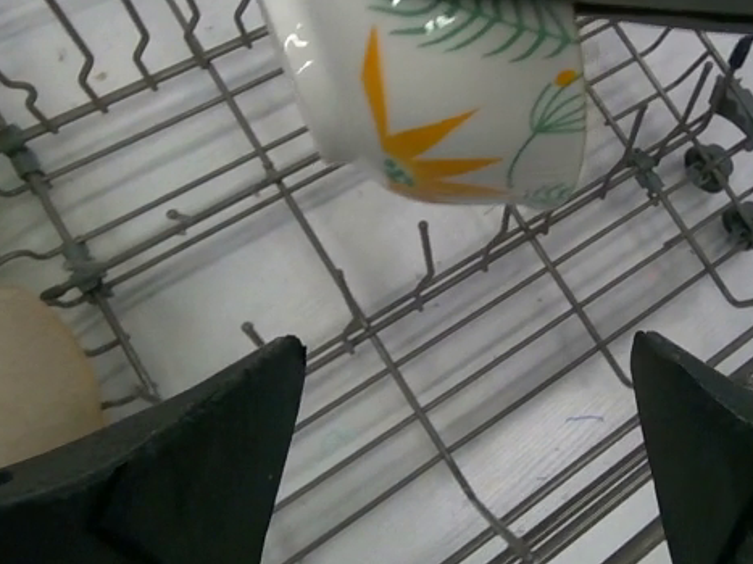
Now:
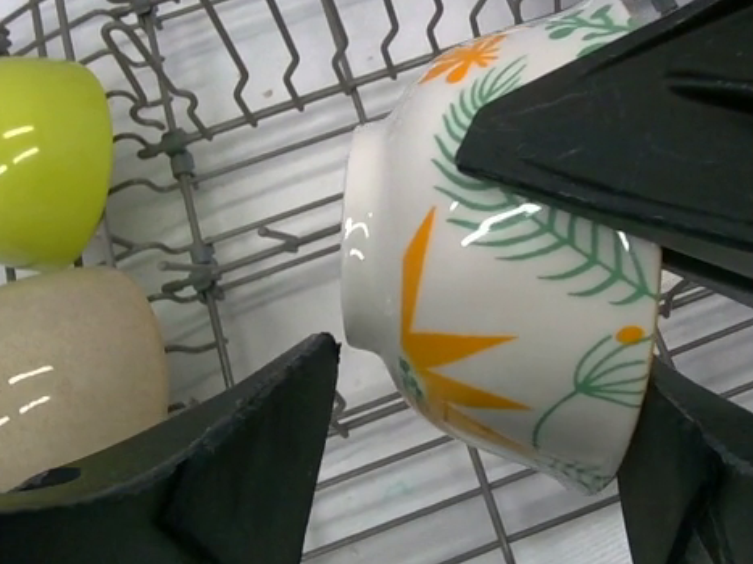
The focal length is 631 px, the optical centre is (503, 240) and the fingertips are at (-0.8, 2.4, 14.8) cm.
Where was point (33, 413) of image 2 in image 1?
out of view
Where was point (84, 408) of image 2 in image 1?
[12, 419]
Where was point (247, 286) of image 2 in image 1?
[133, 279]
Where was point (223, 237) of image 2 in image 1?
[93, 235]
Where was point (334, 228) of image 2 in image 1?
[217, 205]
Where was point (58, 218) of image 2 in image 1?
out of view
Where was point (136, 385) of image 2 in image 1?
[63, 391]
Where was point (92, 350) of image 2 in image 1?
[7, 364]
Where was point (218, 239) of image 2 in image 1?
[89, 237]
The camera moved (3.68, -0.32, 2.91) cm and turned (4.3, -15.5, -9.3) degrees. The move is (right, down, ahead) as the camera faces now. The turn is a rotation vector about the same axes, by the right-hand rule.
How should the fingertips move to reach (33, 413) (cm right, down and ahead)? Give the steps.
Match in image 1: out of view, so can't triangulate
Depth ≈ 23.3 cm
Right of the camera ≈ -17.7 cm
Down from the camera ≈ 6.5 cm
From the fingertips = (right, down, depth) − fingertips = (-17.7, 6.5, 23.3) − (-0.8, 2.4, 14.8) = (-16.9, 4.1, 8.5) cm
Would closing now pinch that exact spot? no
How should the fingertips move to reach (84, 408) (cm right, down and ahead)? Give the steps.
Match in image 1: (12, 419)
Lens distortion: small
With the camera's turn undone = (12, 419) rotated by (-4.3, 15.5, 9.3) degrees = (215, 381)
Disparity in x = 215 − 84 = 131 px
Pixels from centre = 215 − 503 = -288 px
Depth = (focal length × move right − pixels from centre × move ahead) ÷ disparity = (631 × 3.68 − (-288) × 2.91) ÷ 131 = (2322.08 − (-838.08)) ÷ 131 = 3160.16 ÷ 131 = 24.1 cm
Right of the camera ≈ -16.3 cm
Down from the camera ≈ 6.5 cm
From the fingertips = (right, down, depth) − fingertips = (-16.3, 6.5, 24.1) − (-0.8, 2.4, 14.8) = (-15.5, 4.1, 9.3) cm
Would closing now pinch that exact spot? no
